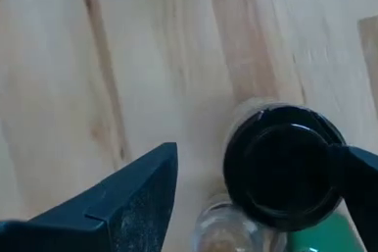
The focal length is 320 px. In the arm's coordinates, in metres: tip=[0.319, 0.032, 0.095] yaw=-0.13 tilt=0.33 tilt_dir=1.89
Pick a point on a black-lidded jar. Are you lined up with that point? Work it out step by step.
Black-lidded jar: pixel (285, 176)
Where the gripper would land: (260, 152)
Offset right in the image ≈ 0.009 m
Offset up in the image ≈ -0.008 m
Image right, in the arm's axes = (cos(yaw), sin(yaw)) = (cos(-0.13), sin(-0.13)) = (0.992, -0.130)
Image up, in the arm's axes = (-sin(yaw), cos(yaw)) = (0.130, 0.992)
Move = offset right × image right + offset up × image up = 0.009 × (0.992, -0.130) + (-0.008) × (0.130, 0.992) = (0.008, -0.009) m
New position = tip + move = (0.319, 0.032) + (0.008, -0.009) = (0.327, 0.023) m
Length of the move = √(0.008² + (-0.009)²) = 0.012 m
Lined up (within 0.02 m)? 0.012 < 0.02, so yes
